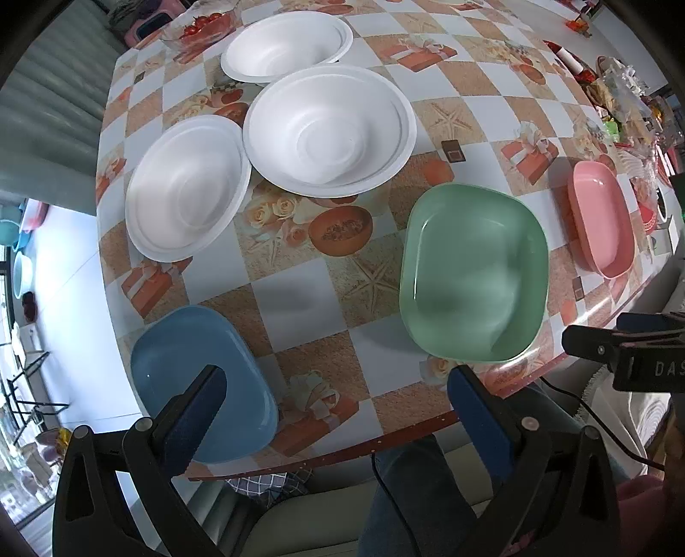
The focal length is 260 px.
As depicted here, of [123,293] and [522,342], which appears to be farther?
[123,293]

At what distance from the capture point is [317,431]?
0.226 meters

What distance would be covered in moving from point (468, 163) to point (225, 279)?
0.267 metres

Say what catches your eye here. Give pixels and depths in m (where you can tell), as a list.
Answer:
- green plate (473, 274): 0.213 m
- pink plate (602, 218)
- blue plate (205, 342): 0.217 m

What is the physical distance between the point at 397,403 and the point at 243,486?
2.429ft

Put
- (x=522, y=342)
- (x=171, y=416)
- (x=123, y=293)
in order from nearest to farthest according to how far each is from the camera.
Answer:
(x=171, y=416), (x=522, y=342), (x=123, y=293)

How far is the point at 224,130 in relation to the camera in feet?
0.608

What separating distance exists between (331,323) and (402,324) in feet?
0.205

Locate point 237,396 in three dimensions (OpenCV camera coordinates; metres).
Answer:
(-0.087, 0.092, 0.209)

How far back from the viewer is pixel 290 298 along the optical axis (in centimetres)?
23.0

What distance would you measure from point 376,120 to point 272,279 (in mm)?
173

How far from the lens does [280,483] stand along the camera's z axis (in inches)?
24.97

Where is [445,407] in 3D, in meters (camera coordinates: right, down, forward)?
(0.103, 0.109, 0.219)

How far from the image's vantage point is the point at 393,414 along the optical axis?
8.74 inches

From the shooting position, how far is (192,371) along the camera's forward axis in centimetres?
22.6

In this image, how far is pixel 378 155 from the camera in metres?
0.201

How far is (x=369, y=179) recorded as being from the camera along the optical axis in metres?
0.181
